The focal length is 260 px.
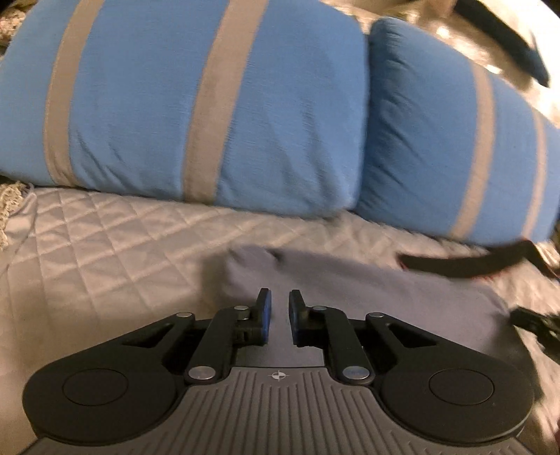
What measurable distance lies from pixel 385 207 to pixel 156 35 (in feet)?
1.25

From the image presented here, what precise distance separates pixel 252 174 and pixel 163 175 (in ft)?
0.36

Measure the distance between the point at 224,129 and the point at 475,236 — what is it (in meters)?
0.45

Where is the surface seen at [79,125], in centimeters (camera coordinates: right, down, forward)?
(-23.9, -13.4, 22.8)

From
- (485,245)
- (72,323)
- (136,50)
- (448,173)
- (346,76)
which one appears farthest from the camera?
(485,245)

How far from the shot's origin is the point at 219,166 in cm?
29.6

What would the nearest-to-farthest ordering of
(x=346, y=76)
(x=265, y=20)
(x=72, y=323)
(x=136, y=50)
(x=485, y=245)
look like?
(x=72, y=323) < (x=136, y=50) < (x=265, y=20) < (x=346, y=76) < (x=485, y=245)

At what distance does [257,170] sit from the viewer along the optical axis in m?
0.30

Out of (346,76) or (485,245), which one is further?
(485,245)

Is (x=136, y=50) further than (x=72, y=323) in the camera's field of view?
Yes

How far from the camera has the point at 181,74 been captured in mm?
237

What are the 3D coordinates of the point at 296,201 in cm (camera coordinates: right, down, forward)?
(2.5, -4.4, 33.0)

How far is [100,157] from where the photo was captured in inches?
10.22

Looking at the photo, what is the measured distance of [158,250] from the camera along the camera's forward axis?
250 millimetres

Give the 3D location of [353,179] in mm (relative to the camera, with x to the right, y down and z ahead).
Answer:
(100, -75, 329)

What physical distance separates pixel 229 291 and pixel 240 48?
0.855ft

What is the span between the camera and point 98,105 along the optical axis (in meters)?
0.23

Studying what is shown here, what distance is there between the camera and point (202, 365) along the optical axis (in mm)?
63

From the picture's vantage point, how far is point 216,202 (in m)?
0.33

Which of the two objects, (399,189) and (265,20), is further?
(399,189)

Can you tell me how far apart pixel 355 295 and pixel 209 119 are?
0.23 meters

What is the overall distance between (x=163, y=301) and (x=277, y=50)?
0.966 ft

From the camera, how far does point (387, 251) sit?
309mm
